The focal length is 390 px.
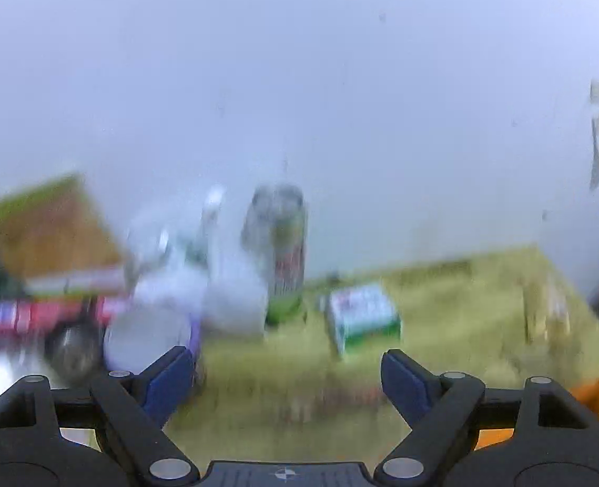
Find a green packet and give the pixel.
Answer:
[363, 319]

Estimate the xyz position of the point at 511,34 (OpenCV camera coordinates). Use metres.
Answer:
(0.258, -0.255, 0.378)

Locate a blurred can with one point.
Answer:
(284,253)

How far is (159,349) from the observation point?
34.6 cm

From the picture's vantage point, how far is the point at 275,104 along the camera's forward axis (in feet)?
1.24

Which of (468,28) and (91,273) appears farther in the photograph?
(91,273)

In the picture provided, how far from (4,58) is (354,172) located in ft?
1.31

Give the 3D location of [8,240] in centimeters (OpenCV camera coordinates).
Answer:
(-33.8, -0.8, 36.8)

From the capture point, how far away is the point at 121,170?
37.3cm

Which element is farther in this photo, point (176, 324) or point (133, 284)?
point (133, 284)

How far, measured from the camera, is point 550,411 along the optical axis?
77mm

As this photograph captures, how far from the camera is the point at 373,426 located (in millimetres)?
383

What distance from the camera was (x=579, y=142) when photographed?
0.51 meters

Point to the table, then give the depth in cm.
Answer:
(455, 332), 48.6 cm

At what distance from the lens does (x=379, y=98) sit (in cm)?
40.1

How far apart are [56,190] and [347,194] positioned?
13.10 inches

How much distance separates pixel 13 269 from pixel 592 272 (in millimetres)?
1154

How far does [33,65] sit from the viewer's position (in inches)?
10.95

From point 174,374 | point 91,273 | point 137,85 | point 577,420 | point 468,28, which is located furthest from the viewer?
point 91,273

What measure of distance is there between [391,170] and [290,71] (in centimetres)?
17.7
